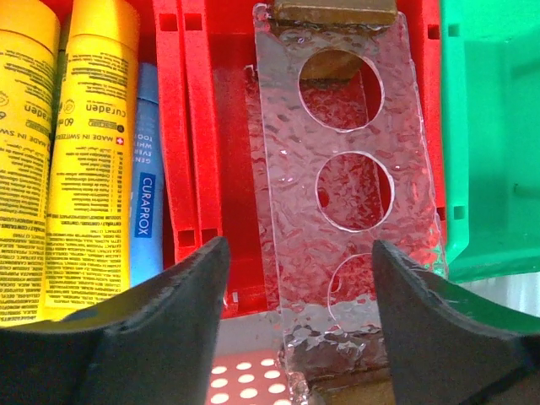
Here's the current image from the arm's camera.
the red bin at x=238, y=126 L/R of the jaws ... Left
fingers to the blue tube at x=148, y=169 forward along the gripper's axis ... 4.9 centimeters
TCP lateral offset to the green bin at x=533, y=126 ... Right: 16.5 centimeters
the green bin at x=533, y=126 forward separation from the fingertips along the gripper's pointing direction ... 12.3 centimeters
the blue tube at x=148, y=169 left or right of hand ... Left
